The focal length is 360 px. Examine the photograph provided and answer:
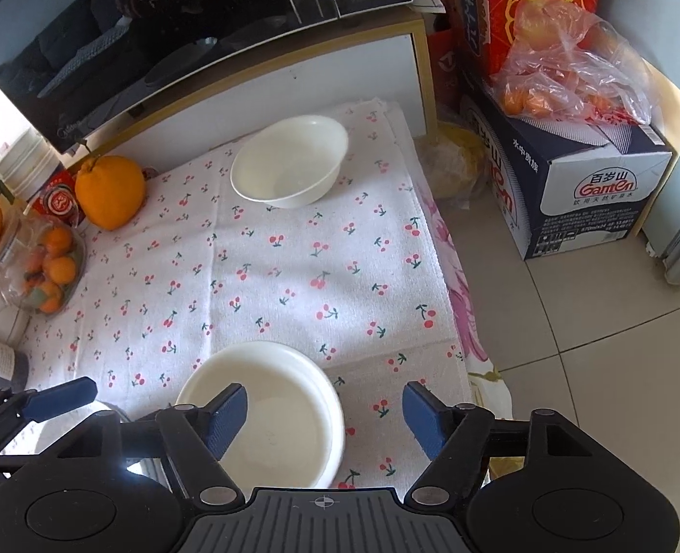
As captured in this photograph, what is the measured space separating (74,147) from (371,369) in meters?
0.463

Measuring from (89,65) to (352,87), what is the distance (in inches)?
12.25

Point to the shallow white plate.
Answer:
(275,404)

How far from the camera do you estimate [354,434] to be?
0.744 feet

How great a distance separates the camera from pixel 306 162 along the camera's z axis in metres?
0.367

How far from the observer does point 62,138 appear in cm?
32.4

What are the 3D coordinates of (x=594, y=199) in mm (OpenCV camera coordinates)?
(386, -122, 442)

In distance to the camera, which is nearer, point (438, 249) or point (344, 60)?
point (438, 249)

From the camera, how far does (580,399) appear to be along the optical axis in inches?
17.78

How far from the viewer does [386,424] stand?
8.78 inches

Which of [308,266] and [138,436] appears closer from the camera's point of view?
[138,436]

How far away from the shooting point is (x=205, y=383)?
0.630ft

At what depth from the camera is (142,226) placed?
39.7cm

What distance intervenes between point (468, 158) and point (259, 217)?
0.422m

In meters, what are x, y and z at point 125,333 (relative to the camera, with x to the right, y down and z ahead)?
(-0.220, 0.056, 0.324)

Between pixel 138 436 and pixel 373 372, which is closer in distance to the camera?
pixel 138 436

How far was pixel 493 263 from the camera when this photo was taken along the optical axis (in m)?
0.599

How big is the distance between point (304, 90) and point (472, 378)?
0.369m
